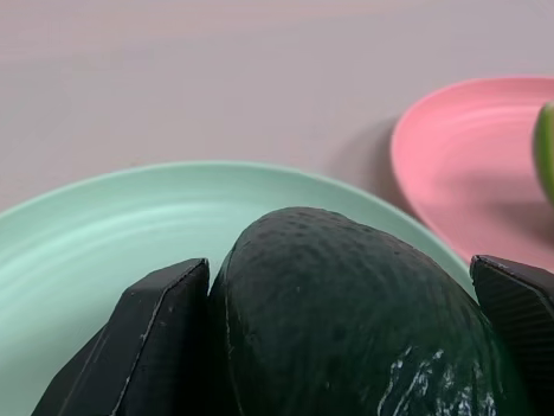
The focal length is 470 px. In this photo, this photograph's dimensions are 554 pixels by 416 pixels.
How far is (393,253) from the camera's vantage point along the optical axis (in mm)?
85

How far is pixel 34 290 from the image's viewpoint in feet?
0.554

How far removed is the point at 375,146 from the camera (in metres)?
0.242

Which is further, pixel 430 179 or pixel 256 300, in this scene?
pixel 430 179

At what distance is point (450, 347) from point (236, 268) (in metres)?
0.040

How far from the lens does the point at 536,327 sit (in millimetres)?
71

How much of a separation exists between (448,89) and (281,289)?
214 mm

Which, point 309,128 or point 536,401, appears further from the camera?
point 309,128

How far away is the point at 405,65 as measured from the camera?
325 mm

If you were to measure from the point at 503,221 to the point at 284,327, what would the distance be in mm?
161

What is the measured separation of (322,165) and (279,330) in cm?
16.6

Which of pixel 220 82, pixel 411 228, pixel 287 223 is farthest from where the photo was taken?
pixel 220 82

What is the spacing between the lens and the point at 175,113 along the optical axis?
27.9cm

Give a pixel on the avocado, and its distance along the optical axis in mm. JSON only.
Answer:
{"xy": [359, 354], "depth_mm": 63}

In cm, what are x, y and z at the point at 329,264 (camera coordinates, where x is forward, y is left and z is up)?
(7.8, -0.9, -1.0)

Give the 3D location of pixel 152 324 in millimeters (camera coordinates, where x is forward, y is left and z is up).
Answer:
(67, 18, -17)

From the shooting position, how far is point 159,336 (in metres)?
0.069

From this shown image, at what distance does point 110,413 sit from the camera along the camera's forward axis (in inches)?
2.23
